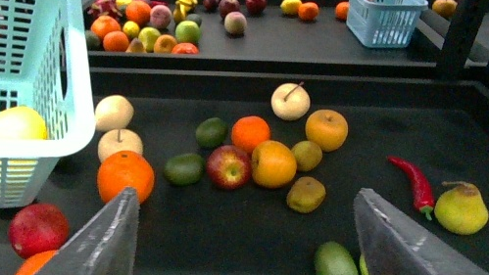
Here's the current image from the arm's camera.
Report the depth value at the lemon. Roughly is fine. Answer: approximately 43 centimeters
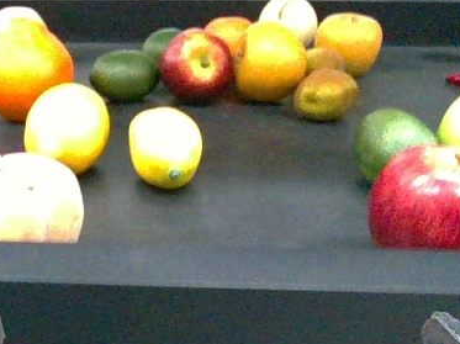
Report the depth value at the deeper yellow fruit. Roughly is fine. Answer: approximately 37 centimeters
